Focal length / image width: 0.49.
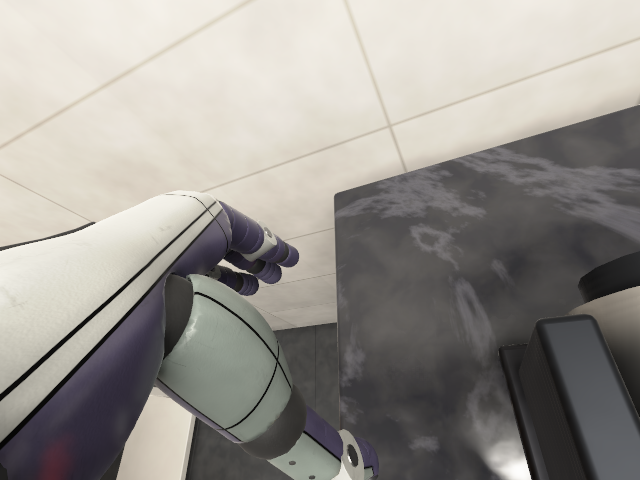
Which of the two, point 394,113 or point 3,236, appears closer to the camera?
point 394,113

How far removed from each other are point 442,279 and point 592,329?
0.22 metres

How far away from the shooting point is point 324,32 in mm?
364

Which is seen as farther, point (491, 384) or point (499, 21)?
point (499, 21)

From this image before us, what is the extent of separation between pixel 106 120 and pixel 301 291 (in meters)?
0.71

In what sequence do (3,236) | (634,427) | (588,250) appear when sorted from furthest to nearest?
1. (3,236)
2. (588,250)
3. (634,427)

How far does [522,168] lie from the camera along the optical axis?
36.9 cm

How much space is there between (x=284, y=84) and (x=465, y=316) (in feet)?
1.14

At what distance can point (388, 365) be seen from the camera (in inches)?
13.12

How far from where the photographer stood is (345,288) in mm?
395

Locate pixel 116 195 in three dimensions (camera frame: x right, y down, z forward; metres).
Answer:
(-0.384, -0.084, 0.614)

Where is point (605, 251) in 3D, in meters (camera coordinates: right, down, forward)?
(0.261, 0.011, 0.298)

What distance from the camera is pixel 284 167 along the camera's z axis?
549 mm

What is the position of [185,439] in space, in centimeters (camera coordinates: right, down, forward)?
(-54.5, 80.9, 132.1)

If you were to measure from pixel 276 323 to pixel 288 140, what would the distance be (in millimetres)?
989

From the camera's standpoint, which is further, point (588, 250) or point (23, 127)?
point (23, 127)

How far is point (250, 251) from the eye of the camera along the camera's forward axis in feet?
0.52

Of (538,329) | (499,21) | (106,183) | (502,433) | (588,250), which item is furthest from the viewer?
(106,183)

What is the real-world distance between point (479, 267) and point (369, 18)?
0.29 metres

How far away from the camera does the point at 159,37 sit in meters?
0.37

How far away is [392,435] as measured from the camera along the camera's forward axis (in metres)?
0.30

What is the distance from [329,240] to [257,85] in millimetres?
408

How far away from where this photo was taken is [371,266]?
0.39 meters
